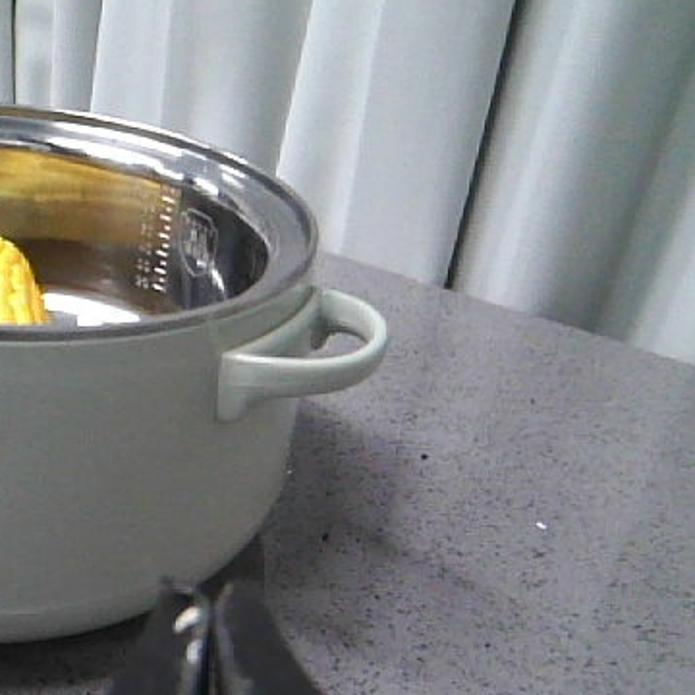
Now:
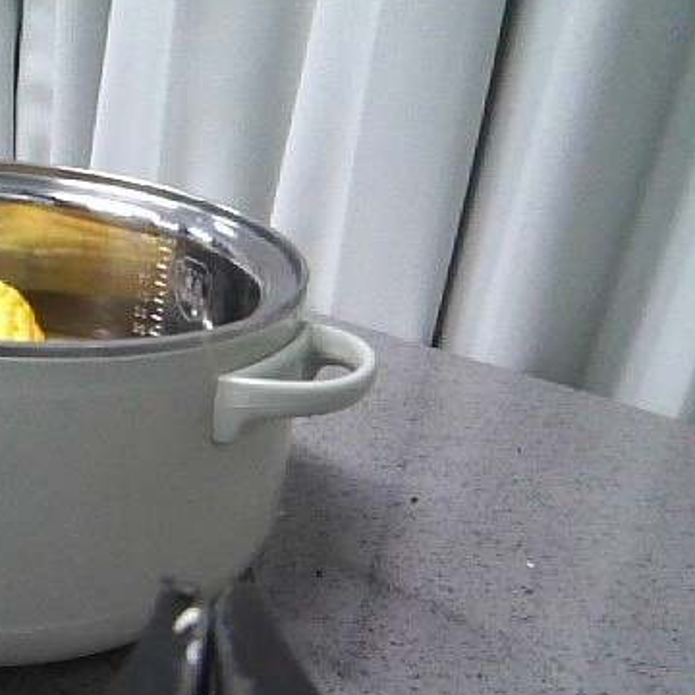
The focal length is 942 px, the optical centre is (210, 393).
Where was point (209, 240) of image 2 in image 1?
[215, 192]
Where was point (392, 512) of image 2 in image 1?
[401, 470]
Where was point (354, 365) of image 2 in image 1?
[365, 336]
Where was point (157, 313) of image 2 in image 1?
[160, 266]
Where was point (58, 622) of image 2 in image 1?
[59, 603]
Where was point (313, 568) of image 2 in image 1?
[320, 532]
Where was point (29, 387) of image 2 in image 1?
[24, 371]
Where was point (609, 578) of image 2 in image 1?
[621, 538]
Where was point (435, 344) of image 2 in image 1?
[449, 285]
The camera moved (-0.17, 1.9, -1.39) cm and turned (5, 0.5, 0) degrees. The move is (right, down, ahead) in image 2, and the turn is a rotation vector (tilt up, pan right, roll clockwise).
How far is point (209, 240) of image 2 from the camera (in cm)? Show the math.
Same point in image 1: (215, 192)
Lens distortion: small
With the camera's turn undone = (215, 192) rotated by (-5, -0.5, 0) degrees = (207, 277)
Shift in y = 277 - 240 = 37 px
Pixels from centre = 277 - 393 = -116 px
Depth = (focal length * move down - pixels from centre * move ahead) / shift = (942 * 1.9 - (-116) * (-1.39)) / 37 = (1789.8 - 161.24) / 37 = 1628.56 / 37 = 44.0 cm
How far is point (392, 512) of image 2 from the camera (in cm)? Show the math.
Same point in image 1: (401, 470)
Lens distortion: small
With the camera's turn undone = (401, 470) rotated by (-5, -0.5, 0) degrees = (395, 553)
Shift in y = 553 - 512 = 41 px
Pixels from centre = 553 - 393 = 160 px
Depth = (focal length * move down - pixels from centre * move ahead) / shift = (942 * 1.9 - 160 * (-1.39)) / 41 = (1789.8 - (-222.4)) / 41 = 2012.2 / 41 = 49.1 cm
